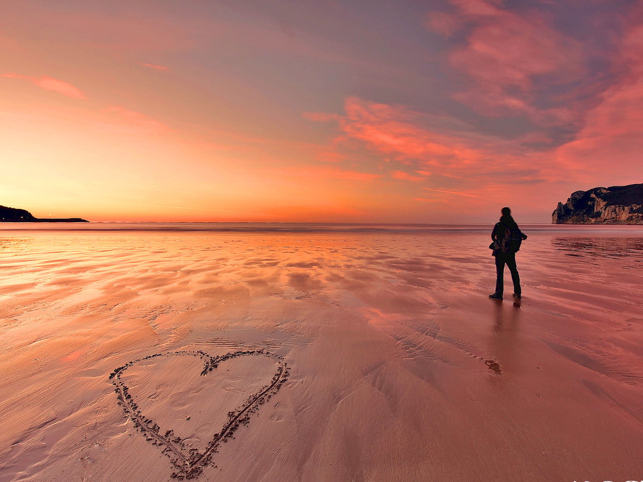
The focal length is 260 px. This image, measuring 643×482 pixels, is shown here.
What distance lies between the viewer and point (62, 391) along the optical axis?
3.16 metres

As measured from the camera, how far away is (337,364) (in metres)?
3.76

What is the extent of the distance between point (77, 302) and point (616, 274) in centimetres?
1734

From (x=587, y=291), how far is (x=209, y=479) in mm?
10211

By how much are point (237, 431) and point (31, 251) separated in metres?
21.9

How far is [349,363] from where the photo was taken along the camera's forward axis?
379cm

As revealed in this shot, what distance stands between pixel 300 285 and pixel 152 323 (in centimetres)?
404

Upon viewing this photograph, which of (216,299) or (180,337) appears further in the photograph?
(216,299)

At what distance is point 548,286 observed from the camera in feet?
26.8

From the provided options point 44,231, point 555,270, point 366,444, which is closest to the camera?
point 366,444

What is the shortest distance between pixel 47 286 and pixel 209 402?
8503 millimetres

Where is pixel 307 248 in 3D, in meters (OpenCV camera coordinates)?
(-1.04, 0.53, 19.20)

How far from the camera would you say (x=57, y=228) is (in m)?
54.0

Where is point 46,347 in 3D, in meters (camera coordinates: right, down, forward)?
(-4.43, 1.71, 4.21)

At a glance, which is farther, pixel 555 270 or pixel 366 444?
pixel 555 270

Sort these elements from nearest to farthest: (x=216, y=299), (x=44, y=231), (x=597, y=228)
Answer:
(x=216, y=299)
(x=44, y=231)
(x=597, y=228)

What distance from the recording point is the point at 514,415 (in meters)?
2.75

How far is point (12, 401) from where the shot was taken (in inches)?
118

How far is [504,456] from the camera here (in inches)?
88.8

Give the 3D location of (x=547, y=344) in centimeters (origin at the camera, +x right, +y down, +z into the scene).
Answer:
(380, 173, 439)

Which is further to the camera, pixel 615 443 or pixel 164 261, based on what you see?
pixel 164 261

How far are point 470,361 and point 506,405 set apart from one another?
3.11 feet

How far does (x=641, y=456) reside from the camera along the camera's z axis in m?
2.27
